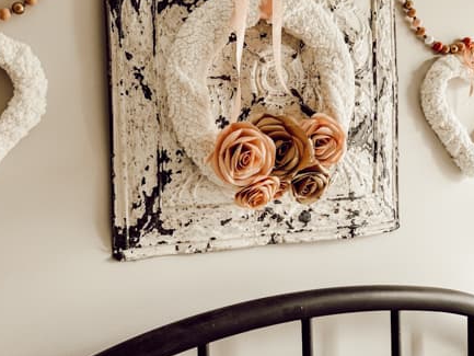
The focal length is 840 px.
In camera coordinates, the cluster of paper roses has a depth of 1.53 m.
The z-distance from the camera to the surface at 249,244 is 1.59 m.
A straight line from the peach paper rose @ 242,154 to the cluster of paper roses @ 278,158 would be 0.11 m long.
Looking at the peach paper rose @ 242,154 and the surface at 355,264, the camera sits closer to the peach paper rose @ 242,154.
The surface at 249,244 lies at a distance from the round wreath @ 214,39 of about 0.39 m.
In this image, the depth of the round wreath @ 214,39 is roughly 1.54 m.
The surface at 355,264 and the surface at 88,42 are 0.72 m apart.
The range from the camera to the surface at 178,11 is 1.53 m.
